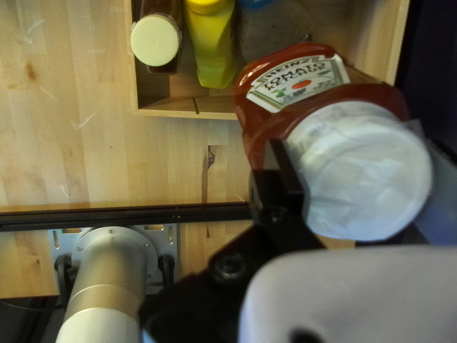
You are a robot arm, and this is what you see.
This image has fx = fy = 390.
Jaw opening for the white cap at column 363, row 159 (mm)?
Just about 43 mm.
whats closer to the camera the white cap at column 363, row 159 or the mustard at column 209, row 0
That would be the white cap.
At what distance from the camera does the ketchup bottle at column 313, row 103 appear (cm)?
Estimated at 16.1 cm.
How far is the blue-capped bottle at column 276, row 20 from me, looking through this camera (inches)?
14.6 in, roughly.
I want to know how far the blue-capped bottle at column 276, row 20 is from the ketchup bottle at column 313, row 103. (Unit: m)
About 0.238 m, straight-line.
